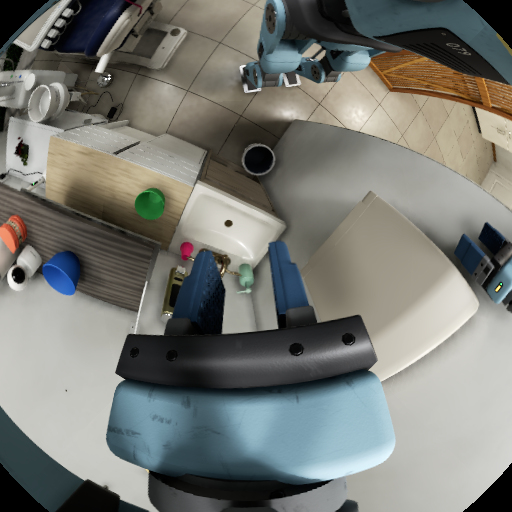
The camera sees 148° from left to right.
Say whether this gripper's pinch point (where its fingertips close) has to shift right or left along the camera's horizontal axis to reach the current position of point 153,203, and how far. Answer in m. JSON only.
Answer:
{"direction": "left", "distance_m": 0.395}

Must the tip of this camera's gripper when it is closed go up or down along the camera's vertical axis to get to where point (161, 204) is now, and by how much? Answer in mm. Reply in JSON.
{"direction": "up", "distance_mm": 206}

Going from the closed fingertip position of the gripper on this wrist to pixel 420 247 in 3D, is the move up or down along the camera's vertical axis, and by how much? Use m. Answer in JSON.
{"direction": "up", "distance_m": 0.023}

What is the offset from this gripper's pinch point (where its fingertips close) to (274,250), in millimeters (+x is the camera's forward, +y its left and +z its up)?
(-20, -18, 11)

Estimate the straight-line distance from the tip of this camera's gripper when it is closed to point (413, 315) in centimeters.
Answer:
29.2

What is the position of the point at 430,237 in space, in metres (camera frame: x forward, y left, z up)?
(0.333, -0.405, 0.043)

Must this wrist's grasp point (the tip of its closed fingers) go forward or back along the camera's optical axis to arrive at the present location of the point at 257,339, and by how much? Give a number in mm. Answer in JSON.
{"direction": "back", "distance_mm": 69}

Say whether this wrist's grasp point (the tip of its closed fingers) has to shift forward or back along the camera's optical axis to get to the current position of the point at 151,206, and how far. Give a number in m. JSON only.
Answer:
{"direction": "forward", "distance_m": 0.552}

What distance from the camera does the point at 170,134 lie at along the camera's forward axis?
1204mm

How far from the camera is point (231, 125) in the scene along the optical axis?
4.098 feet

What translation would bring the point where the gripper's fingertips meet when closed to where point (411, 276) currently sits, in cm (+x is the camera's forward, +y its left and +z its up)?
(12.7, -26.6, -2.6)

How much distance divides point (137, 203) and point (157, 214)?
0.292 ft

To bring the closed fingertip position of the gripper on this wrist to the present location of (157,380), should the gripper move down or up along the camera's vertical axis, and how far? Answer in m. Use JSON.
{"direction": "down", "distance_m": 0.034}

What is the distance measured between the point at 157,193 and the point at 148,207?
11.1 cm

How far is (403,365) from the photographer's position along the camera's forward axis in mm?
238

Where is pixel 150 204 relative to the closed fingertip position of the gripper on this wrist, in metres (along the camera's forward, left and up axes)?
(0.550, 0.404, 0.209)

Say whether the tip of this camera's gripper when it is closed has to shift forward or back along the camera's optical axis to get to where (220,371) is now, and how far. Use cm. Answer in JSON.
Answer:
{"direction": "back", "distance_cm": 7.6}

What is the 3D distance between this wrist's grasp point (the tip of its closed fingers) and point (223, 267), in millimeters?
635

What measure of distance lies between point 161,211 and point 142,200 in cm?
9.7

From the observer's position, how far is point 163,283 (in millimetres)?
724
